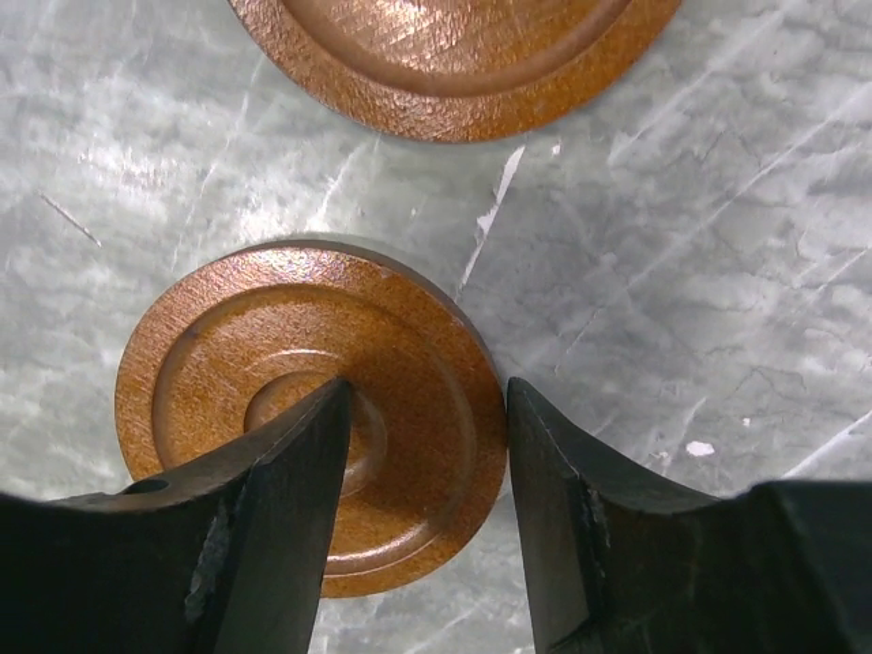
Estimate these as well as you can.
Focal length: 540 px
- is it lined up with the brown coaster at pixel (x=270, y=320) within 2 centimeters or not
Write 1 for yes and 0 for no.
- 0
